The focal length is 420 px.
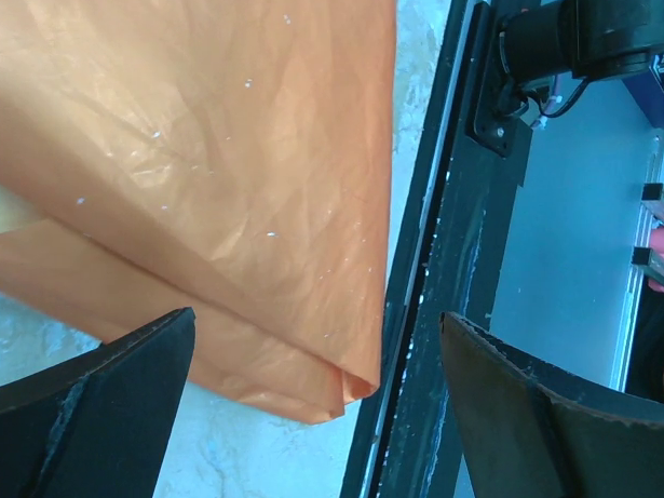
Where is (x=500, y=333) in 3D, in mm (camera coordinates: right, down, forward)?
(180, 90, 445)

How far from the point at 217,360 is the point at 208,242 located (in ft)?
0.234

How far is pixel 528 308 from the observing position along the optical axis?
48.0cm

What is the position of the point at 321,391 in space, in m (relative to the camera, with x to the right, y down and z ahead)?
(-0.006, 0.083, 0.245)

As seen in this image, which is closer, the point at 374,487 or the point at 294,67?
the point at 294,67

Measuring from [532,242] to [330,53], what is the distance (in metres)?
0.383

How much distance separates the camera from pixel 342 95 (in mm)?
187

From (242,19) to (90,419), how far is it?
0.139 metres

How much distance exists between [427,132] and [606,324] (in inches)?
19.48

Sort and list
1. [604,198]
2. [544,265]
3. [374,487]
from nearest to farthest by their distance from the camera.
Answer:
[374,487], [544,265], [604,198]

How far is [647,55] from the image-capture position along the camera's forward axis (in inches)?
12.17

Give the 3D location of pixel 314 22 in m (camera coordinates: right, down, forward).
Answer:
(-0.007, -0.093, 0.172)

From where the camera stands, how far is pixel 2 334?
0.628ft

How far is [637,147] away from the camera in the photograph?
67.7cm

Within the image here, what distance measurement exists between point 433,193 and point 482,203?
67mm

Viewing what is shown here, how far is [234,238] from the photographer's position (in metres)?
0.162

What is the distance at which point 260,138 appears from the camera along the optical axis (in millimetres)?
165

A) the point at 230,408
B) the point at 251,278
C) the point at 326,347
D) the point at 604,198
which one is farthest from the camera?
the point at 604,198

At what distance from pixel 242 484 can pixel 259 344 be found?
0.131 m

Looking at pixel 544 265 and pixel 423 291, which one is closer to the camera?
pixel 423 291

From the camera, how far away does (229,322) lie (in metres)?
0.192

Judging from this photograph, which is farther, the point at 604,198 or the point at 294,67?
the point at 604,198

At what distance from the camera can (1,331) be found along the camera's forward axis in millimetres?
191
